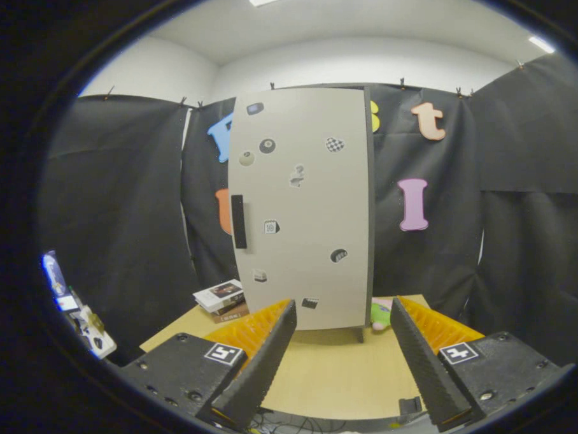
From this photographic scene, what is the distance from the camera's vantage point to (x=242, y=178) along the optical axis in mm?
527

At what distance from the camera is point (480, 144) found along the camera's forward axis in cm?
71.3

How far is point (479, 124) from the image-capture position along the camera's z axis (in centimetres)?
67.9

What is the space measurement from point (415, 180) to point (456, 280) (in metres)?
0.720

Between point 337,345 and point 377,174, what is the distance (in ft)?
2.955

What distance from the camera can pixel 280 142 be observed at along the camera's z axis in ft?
1.649

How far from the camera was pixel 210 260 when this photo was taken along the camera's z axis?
48.15 inches

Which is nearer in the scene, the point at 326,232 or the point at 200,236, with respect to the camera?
the point at 326,232

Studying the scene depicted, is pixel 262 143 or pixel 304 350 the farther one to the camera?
pixel 304 350

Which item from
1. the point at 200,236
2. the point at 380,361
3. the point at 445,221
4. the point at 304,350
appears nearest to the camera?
the point at 380,361

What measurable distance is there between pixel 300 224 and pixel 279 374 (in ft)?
1.712

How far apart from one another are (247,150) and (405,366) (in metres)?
0.852

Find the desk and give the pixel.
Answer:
[338,371]

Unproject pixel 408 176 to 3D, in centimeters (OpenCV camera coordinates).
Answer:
(59.1, -24.5, 91.5)

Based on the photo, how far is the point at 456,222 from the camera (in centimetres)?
84.7

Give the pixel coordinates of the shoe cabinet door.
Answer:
(307,206)

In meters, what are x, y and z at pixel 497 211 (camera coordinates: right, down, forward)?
(1.008, -0.049, 0.644)

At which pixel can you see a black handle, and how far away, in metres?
(239, 221), 0.533 metres

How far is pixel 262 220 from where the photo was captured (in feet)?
1.736

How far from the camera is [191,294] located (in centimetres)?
120.6
